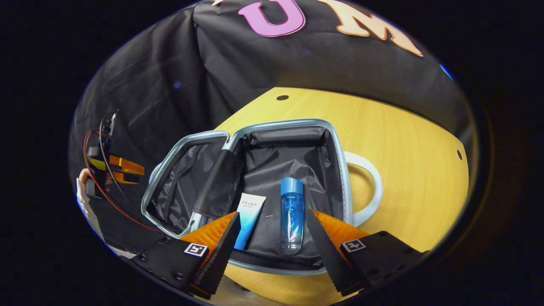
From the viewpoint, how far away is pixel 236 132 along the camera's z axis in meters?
0.313

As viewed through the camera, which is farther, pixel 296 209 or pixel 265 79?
pixel 265 79

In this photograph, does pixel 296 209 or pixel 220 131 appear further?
pixel 220 131

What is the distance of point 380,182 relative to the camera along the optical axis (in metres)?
0.163

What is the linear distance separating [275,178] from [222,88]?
100.6 cm

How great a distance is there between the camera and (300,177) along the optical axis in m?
0.260

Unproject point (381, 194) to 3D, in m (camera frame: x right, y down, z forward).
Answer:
(0.165, 0.062, 0.150)

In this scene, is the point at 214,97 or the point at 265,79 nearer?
the point at 265,79

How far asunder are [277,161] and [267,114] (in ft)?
0.949

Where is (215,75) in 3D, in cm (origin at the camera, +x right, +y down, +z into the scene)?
(-44.4, -71.8, 81.4)

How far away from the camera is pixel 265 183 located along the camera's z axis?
0.273m

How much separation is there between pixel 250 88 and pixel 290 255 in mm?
960

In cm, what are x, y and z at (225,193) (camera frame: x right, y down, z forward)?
(-8.7, 7.5, 23.6)

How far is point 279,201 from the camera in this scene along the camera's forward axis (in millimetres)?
237

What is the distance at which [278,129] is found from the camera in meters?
0.307

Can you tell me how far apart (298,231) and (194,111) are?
3.664 ft

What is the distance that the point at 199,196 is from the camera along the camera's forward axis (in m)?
0.205

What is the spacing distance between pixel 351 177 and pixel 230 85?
3.289 feet

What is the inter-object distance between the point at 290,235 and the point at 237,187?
156 mm

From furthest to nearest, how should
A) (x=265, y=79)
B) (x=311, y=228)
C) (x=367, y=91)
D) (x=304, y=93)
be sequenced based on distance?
1. (x=265, y=79)
2. (x=304, y=93)
3. (x=367, y=91)
4. (x=311, y=228)

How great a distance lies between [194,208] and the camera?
188 millimetres

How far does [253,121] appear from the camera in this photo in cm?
49.4

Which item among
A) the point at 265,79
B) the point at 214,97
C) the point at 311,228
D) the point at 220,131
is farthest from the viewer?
the point at 214,97
